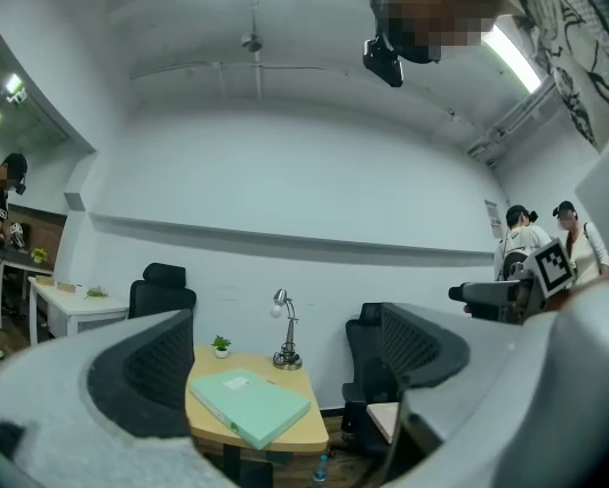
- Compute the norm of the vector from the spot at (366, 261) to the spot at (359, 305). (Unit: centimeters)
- Just about 37.3 cm.
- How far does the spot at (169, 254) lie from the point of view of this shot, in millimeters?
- Approximately 1189 mm.
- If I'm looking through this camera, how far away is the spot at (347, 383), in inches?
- 44.6 in or so.
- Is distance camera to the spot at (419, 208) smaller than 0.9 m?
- nope
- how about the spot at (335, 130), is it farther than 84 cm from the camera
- yep
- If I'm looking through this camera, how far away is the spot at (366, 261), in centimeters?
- Roughly 145.2 cm from the viewpoint.
